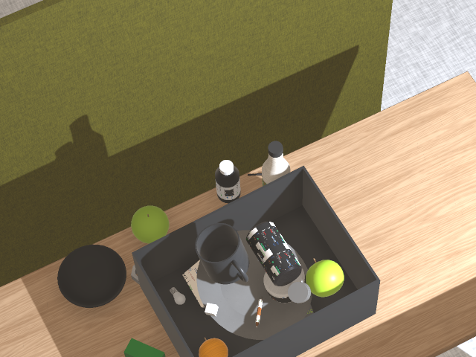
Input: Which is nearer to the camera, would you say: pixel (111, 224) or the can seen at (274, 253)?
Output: can seen at (274, 253)
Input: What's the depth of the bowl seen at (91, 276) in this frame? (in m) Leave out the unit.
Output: 2.85
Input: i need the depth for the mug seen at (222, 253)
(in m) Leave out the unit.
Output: 2.73
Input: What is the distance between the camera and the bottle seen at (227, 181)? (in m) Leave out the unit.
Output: 2.84
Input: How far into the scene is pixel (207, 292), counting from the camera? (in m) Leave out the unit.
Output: 2.70
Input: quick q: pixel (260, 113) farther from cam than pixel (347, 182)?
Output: Yes
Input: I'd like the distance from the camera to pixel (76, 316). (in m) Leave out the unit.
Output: 2.81
